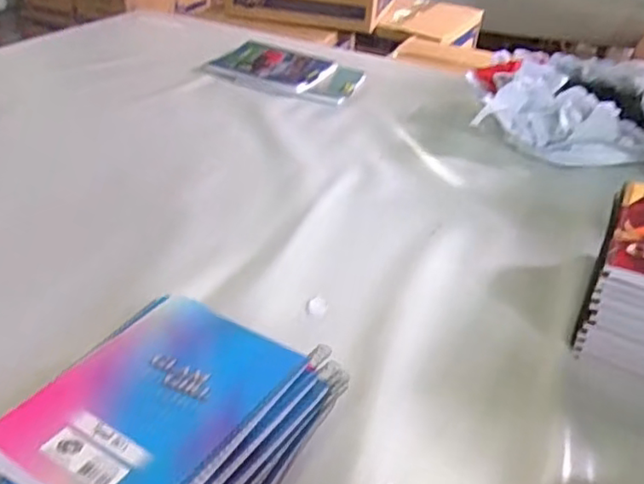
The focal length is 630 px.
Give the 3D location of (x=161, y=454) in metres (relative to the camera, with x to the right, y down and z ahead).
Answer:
(-0.110, 0.145, 0.430)

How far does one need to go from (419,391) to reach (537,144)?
0.57 meters

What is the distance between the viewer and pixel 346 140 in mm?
1052

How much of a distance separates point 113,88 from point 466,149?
70.4cm

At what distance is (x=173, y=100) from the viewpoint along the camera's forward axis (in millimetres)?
1206

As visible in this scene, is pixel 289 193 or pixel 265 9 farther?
pixel 265 9

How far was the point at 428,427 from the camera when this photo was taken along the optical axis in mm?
572

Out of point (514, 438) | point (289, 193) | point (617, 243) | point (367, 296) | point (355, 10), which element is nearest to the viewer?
point (514, 438)

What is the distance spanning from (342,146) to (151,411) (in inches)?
25.76

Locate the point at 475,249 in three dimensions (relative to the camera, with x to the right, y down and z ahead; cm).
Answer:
(19.8, 0.9, 80.8)

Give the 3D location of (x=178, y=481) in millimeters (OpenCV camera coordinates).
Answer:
(-93, 155, 408)

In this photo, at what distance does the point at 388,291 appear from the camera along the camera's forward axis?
2.394 feet

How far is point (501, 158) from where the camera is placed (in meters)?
1.04

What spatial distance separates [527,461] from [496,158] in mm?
612

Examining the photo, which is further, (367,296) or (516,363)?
(367,296)

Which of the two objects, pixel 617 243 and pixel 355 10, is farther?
pixel 355 10

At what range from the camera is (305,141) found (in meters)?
1.04

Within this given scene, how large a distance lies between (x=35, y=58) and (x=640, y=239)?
1.18 meters

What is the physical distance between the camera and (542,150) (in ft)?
3.35

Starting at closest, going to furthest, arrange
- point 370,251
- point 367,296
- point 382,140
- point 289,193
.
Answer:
point 367,296 < point 370,251 < point 289,193 < point 382,140

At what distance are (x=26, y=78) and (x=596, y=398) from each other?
3.877 feet

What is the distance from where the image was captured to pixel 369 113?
3.810ft

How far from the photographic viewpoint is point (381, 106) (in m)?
1.20
